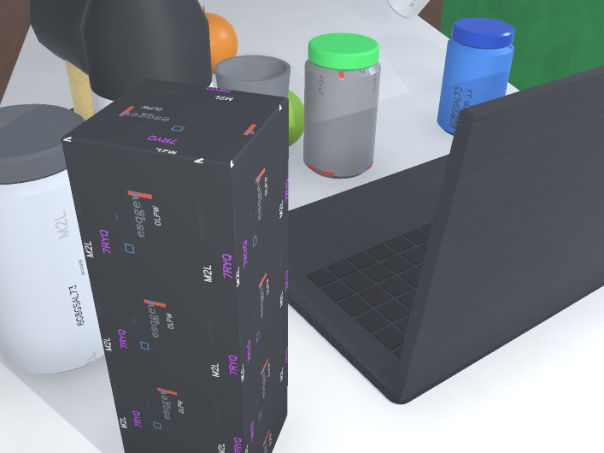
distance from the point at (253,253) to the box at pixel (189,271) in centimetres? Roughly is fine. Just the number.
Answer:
3
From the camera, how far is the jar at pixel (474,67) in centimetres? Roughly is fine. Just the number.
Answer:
65
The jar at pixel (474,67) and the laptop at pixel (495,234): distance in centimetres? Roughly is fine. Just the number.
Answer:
36
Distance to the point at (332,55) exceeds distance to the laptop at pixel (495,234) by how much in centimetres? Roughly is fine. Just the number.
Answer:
22
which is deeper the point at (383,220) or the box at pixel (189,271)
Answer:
point at (383,220)
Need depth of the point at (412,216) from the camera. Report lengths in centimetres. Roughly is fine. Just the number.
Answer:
54
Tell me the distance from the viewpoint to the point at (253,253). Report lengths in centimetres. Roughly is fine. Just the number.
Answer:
27
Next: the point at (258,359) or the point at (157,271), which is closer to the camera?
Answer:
point at (157,271)
